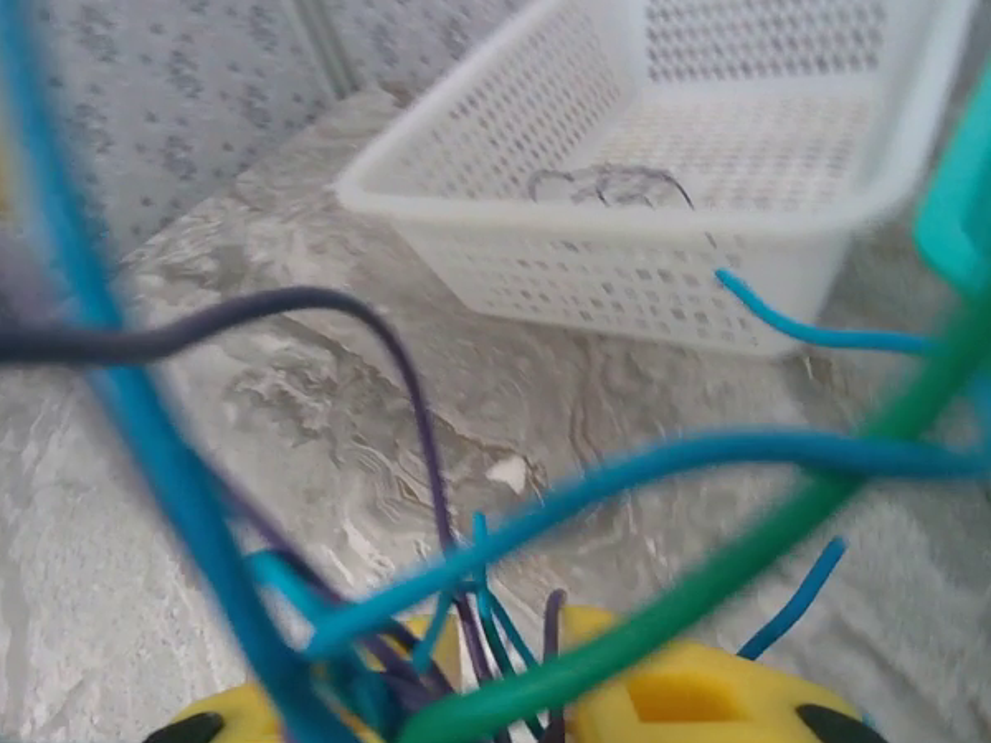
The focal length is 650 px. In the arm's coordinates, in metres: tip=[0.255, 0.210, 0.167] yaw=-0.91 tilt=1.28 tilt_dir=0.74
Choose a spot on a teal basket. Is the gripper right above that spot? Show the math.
Teal basket: at (973, 213)
Going straight down, the gripper lands: below the image
Offset right in the image: about 0.137 m
Offset up in the image: about 0.133 m
Image right, in the arm's axes = (cos(yaw), sin(yaw)) = (cos(-0.91), sin(-0.91)) = (0.614, -0.790)
Image up, in the arm's axes = (-sin(yaw), cos(yaw)) = (0.790, 0.614)
Move = offset right * image right + offset up * image up = 0.137 * (0.614, -0.790) + 0.133 * (0.790, 0.614) = (0.189, -0.027) m
New position = tip + move = (0.255, 0.210) + (0.189, -0.027) = (0.444, 0.183) m
Length of the move = sqrt(0.189^2 + (-0.027)^2) = 0.191 m
Lined up (within 0.02 m)? 0.191 >= 0.02, so no
